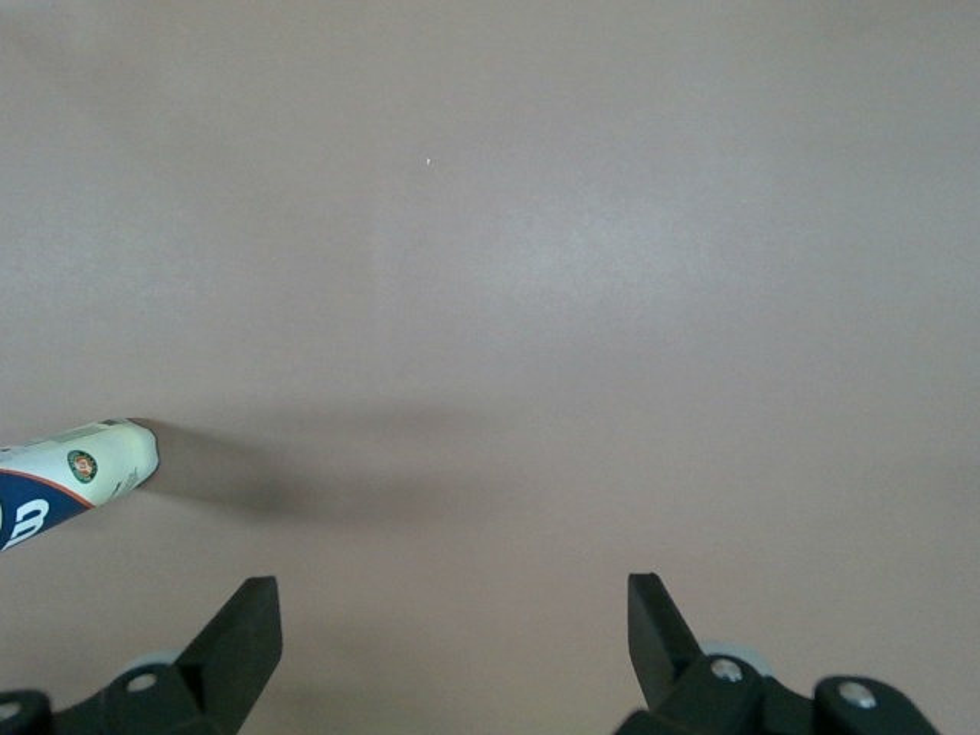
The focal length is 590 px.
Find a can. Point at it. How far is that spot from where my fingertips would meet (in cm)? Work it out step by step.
Where the fingertips would meet: at (454, 585), depth ≈ 16.4 cm
Can: at (58, 475), depth ≈ 43.5 cm
Ahead = object depth − fingertip depth = 43.5 − 16.4 = 27.1 cm
Right of the fingertips ≈ -31.1 cm
Down from the fingertips ≈ 1.9 cm
Distance = √(ahead² + right² + down²) = √(27.1² + (-31.1)² + 1.9²) = 41.3 cm
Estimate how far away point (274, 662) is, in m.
0.154
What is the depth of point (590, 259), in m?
0.579
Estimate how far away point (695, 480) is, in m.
0.599
